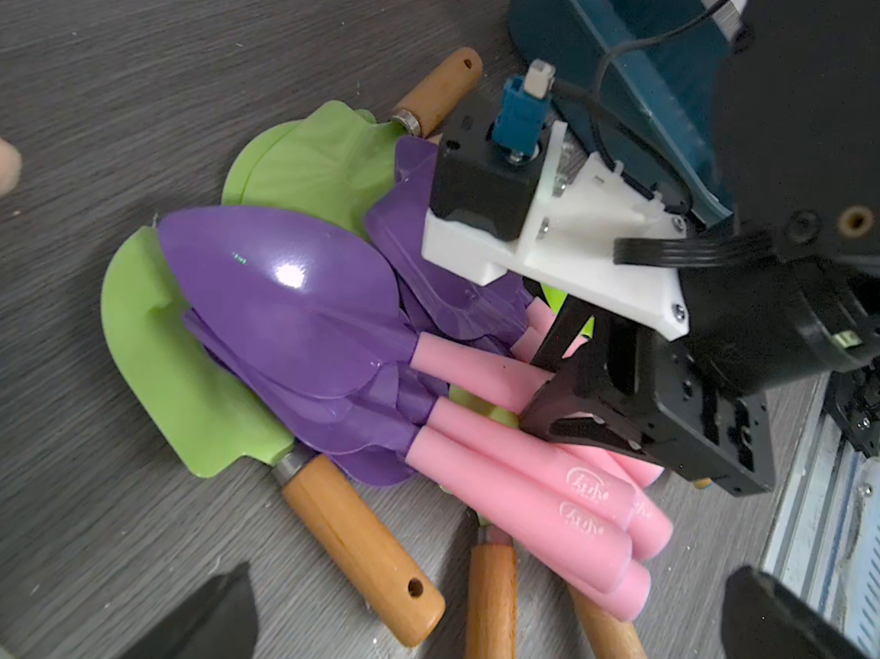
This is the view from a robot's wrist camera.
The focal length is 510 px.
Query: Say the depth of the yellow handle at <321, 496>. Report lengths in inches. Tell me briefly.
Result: The depth is 7.9 inches.
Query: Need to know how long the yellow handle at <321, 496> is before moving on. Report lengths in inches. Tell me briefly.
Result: Estimated 3.0 inches.
